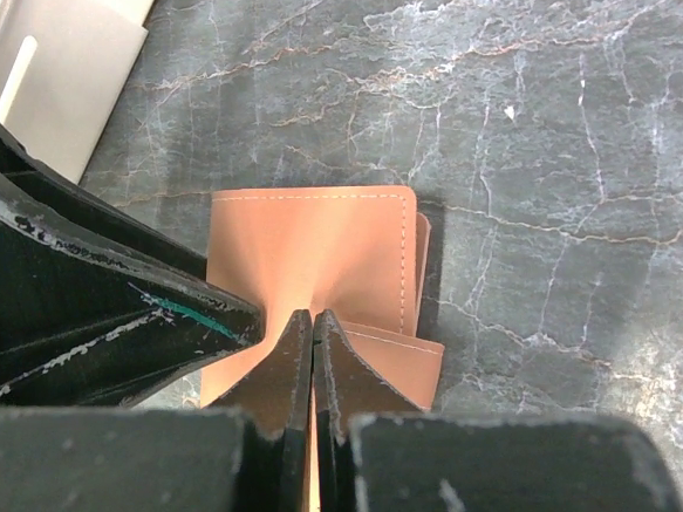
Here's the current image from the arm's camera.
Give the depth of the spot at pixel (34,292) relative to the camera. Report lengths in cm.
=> approximately 12.0 cm
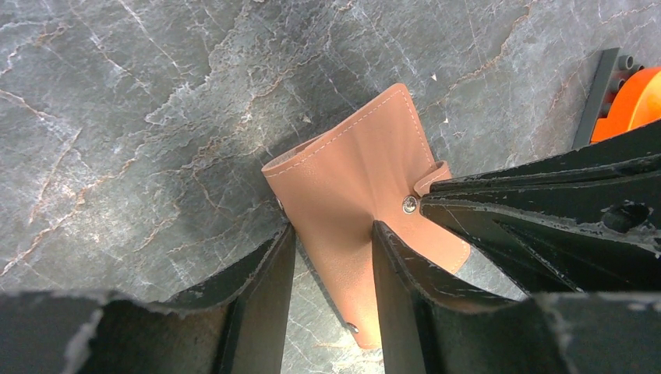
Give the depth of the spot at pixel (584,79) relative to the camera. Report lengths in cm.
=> approximately 22.2 cm
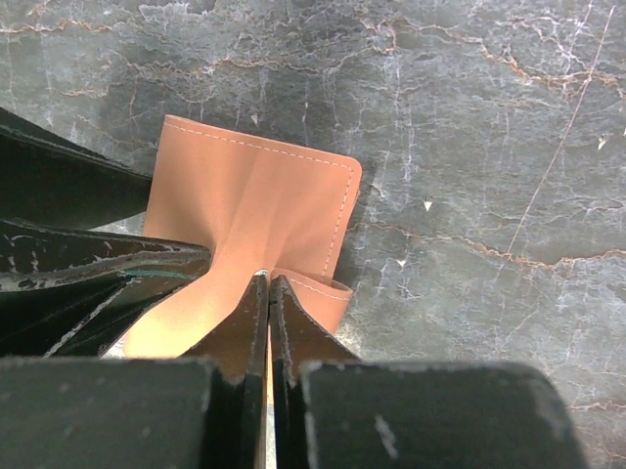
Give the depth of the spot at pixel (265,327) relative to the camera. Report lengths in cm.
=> approximately 9.6 cm
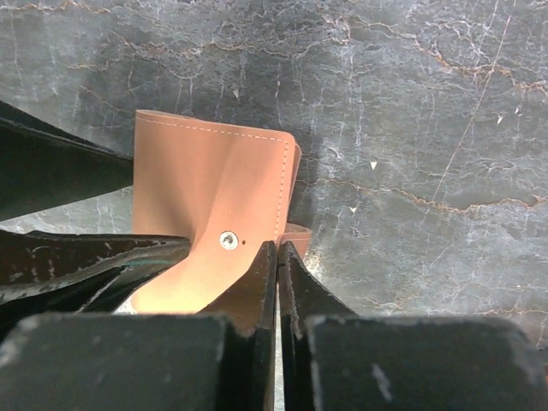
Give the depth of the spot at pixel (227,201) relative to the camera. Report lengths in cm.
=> approximately 16.2 cm
